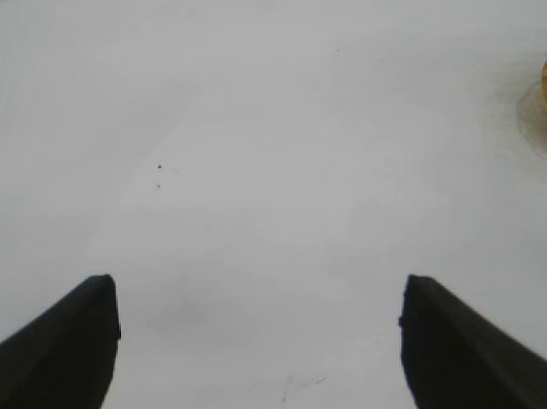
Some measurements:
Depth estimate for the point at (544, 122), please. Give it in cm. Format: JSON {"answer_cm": 46.2}
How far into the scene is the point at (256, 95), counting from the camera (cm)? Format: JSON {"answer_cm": 48.6}
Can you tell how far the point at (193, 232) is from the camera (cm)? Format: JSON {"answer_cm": 40.6}
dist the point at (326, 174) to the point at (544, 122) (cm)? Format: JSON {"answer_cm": 19.5}
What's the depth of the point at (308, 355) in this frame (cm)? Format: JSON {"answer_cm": 35.5}
